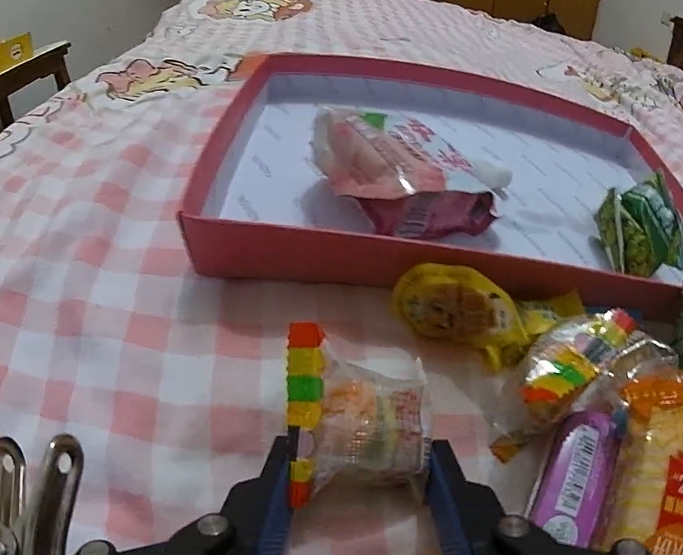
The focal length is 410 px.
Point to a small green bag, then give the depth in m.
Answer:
(641,219), 0.156 m

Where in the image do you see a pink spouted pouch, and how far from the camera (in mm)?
(408, 173), 140 mm

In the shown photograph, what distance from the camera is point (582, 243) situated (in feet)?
0.609

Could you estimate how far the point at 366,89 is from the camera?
0.835 feet

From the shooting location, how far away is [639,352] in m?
0.125

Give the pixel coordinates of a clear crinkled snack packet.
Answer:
(368, 422)

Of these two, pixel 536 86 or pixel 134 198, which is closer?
pixel 134 198

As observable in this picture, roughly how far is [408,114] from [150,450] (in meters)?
0.241

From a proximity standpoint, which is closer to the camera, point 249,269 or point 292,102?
point 249,269

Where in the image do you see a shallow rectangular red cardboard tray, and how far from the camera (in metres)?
[296, 239], 0.134 metres

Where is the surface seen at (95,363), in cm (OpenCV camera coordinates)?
(-9.3, 2.8, 12.8)

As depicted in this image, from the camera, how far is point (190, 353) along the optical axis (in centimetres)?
13.6

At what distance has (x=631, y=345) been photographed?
0.127m

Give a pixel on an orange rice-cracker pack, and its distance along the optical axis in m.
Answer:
(670,475), 0.074 m

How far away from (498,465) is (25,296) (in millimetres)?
203

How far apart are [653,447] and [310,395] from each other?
9.9 cm

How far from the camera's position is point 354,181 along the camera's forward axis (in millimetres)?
151

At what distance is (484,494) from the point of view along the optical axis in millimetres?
82

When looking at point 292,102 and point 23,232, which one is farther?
point 292,102

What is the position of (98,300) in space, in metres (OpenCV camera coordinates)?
(-0.100, 0.006, 0.144)

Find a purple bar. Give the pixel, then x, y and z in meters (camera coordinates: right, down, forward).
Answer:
(575, 488), at (0.073, 0.063, 0.096)

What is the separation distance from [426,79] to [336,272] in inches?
7.07

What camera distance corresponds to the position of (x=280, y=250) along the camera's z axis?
14.0cm
